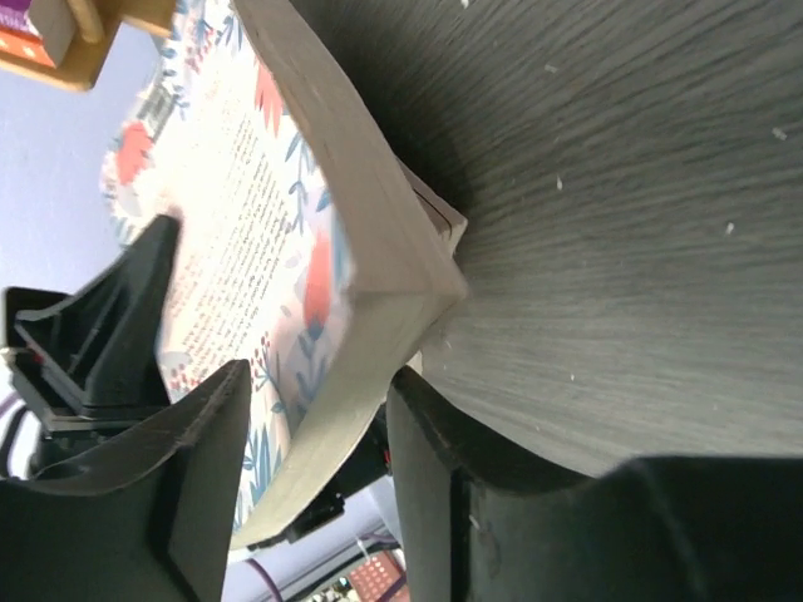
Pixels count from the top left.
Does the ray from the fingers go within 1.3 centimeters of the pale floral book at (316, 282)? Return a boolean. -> False
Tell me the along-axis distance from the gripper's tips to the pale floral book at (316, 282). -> 0.9 centimeters
